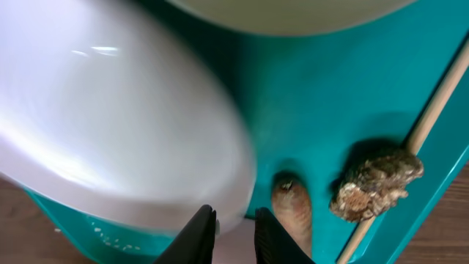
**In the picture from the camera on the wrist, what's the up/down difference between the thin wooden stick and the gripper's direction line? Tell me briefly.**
0.020 m up in the tool frame.

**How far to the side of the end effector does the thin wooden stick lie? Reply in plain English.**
0.109 m right to line up with the thin wooden stick.

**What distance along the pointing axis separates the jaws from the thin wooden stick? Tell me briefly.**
About 0.051 m, forward only.

